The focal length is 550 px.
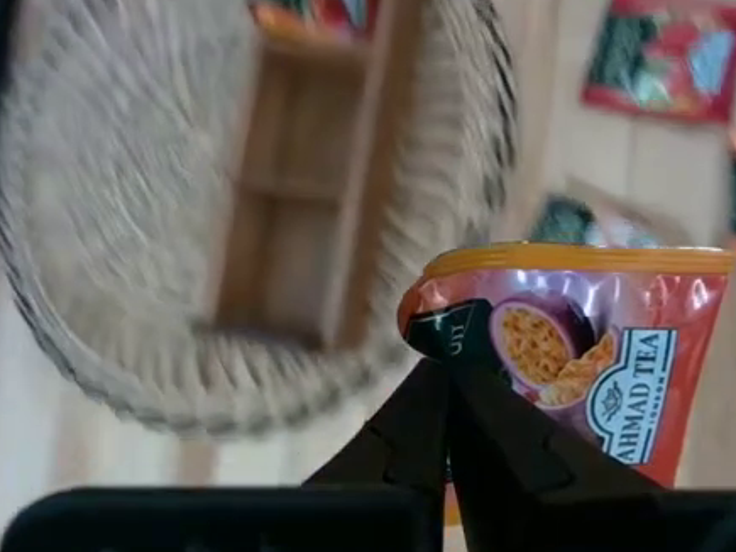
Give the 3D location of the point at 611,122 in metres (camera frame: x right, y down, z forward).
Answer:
(0.132, -0.083, 0.290)

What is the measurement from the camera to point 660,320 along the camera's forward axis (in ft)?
0.335

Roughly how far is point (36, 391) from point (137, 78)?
228mm

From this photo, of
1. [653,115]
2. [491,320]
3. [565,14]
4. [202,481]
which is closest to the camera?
[491,320]

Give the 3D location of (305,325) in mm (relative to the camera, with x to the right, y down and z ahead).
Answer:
(-36, 29, 323)

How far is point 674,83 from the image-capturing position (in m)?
0.279

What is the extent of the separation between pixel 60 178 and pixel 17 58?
106mm

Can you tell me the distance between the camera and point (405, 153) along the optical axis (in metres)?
0.321

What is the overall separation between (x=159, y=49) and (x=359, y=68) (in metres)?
0.168

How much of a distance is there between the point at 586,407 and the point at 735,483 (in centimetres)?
21.7

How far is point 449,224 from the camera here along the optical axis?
1.012 feet

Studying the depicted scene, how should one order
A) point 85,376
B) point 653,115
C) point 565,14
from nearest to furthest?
point 653,115, point 565,14, point 85,376

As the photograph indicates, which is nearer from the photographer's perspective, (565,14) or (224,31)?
(565,14)

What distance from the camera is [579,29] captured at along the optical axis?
300 millimetres

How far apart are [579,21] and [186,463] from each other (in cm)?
35.2

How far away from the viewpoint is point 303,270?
0.327 meters

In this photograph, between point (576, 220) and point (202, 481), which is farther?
point (202, 481)

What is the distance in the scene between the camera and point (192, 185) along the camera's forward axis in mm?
364

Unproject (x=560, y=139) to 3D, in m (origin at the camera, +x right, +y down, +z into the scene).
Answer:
(0.107, -0.075, 0.298)

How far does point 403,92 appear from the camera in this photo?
12.37 inches

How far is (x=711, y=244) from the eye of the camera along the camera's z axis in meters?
0.268

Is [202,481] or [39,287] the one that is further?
[39,287]

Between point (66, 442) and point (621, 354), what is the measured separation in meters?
0.388
